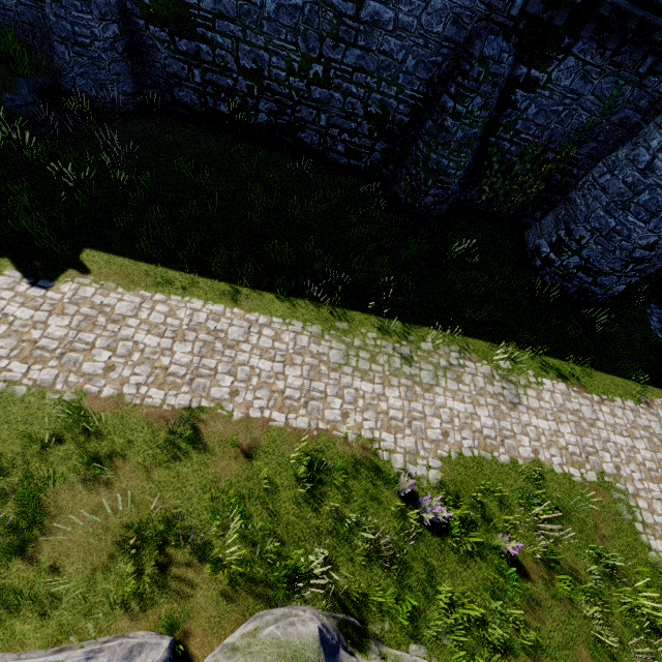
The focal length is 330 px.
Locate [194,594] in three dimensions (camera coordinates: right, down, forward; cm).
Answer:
(-223, 432, 544)

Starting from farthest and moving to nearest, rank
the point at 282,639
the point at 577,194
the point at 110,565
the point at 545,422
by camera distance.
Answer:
1. the point at 577,194
2. the point at 545,422
3. the point at 110,565
4. the point at 282,639

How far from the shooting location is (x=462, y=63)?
11242mm

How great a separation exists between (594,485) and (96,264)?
14.8 metres

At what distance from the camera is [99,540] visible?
560 centimetres

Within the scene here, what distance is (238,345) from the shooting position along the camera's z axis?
8570 millimetres

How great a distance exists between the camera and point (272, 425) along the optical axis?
7711 mm

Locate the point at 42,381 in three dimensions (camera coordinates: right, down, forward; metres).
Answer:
(-6.04, 1.05, 6.94)

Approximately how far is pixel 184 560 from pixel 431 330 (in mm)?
8600

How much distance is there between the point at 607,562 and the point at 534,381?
4.78 m

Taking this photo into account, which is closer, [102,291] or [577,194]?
[102,291]

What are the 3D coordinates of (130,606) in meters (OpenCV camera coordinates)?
(-3.10, 4.27, 5.13)

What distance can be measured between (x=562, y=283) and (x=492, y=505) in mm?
10541

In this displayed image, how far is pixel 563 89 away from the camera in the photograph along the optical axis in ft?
39.0

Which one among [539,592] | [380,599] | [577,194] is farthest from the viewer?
[577,194]

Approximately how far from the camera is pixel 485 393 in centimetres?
994

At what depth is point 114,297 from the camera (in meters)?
8.40

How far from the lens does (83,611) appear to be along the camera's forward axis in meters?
4.98

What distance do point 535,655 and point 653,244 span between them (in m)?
13.4

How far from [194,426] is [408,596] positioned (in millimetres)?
5560

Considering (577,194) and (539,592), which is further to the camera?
(577,194)

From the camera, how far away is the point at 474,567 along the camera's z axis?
7.20 metres

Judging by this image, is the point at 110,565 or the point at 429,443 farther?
the point at 429,443
